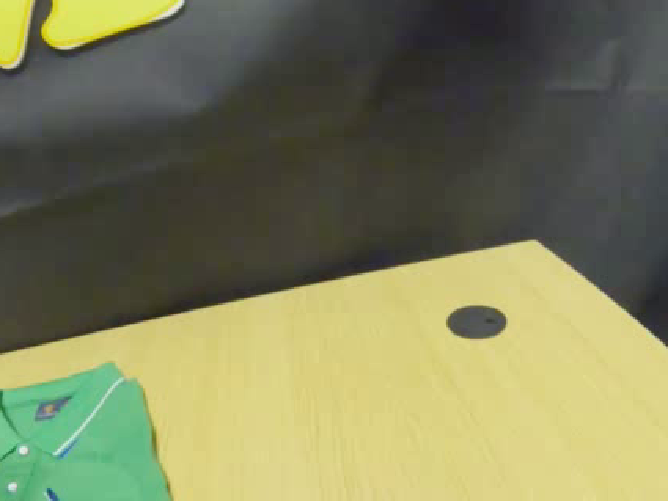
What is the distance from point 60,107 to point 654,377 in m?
0.595

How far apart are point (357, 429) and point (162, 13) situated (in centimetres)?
45.6

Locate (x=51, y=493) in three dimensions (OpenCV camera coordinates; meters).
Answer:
(-0.210, 0.196, 0.288)

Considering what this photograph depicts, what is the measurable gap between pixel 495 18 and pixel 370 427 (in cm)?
46.7

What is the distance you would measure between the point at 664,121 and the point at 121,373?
70.6cm

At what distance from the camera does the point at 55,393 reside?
41.9cm

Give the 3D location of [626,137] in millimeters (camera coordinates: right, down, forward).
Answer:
(352, -171, 527)

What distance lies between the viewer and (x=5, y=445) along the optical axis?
1.135ft

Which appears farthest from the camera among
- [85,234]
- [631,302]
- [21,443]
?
[631,302]

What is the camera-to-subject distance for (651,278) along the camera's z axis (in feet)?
1.990

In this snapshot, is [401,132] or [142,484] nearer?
[142,484]

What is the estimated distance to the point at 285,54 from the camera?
453mm

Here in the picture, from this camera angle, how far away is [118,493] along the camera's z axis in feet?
0.942

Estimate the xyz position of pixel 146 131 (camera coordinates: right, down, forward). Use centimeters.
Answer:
(-17.9, -14.0, 46.1)

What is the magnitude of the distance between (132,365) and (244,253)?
17.9cm

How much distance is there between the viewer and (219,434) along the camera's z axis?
34.4 cm

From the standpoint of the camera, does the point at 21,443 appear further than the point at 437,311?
No

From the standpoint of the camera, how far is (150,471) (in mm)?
306

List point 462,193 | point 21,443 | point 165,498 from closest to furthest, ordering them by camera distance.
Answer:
point 165,498 → point 21,443 → point 462,193

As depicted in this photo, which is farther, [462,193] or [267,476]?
[462,193]

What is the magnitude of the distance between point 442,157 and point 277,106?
0.182 metres

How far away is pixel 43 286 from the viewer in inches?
19.91

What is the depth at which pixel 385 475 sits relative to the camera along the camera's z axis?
286 millimetres
